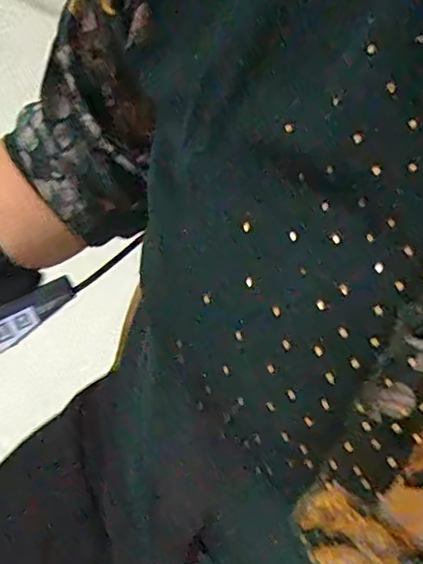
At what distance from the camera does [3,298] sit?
0.388 metres

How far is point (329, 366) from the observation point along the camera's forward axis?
0.545ft

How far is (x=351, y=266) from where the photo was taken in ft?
0.536

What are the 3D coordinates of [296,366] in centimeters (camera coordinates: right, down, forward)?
(2.5, 2.5, 17.0)

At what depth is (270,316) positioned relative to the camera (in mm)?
172

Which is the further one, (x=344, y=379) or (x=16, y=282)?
(x=16, y=282)

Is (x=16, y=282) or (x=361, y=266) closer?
(x=361, y=266)

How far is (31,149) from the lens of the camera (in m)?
0.342

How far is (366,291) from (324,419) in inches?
1.54

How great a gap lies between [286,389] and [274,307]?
0.082 feet

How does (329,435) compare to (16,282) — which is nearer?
(329,435)

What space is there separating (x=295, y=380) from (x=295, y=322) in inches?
0.68

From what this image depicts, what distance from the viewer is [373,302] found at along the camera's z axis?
16.2cm

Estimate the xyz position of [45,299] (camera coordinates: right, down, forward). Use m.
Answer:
(-0.116, 0.013, 0.391)

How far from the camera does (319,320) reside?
16.7 cm

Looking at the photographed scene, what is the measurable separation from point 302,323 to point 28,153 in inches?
9.33

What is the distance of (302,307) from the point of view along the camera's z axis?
0.553ft

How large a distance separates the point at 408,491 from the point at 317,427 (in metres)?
0.030

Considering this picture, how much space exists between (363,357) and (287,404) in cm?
2.7

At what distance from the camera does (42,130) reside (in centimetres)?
34.5

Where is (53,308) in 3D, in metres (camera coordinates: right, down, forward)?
(-0.111, 0.019, 0.395)
